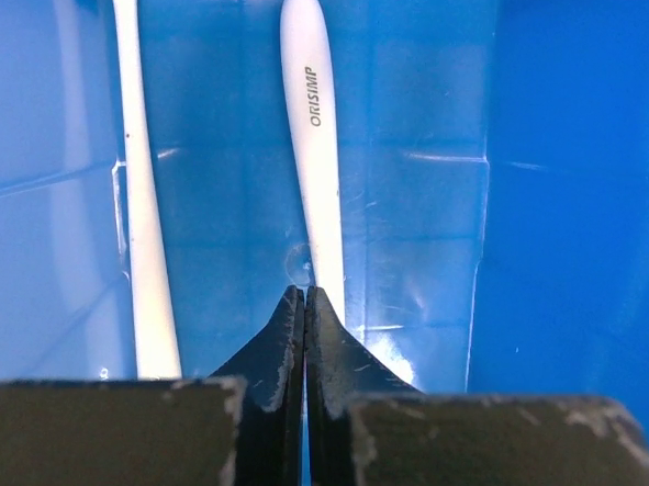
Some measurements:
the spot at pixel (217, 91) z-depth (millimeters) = 151
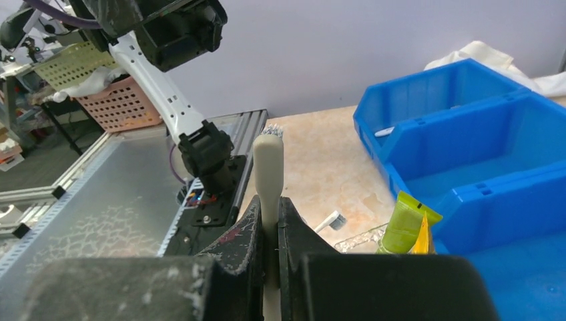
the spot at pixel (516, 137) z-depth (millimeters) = 454
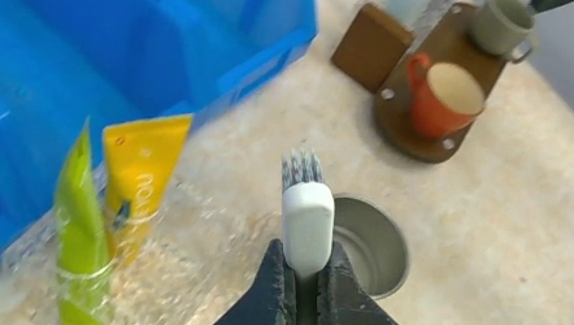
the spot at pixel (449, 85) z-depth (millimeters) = 515
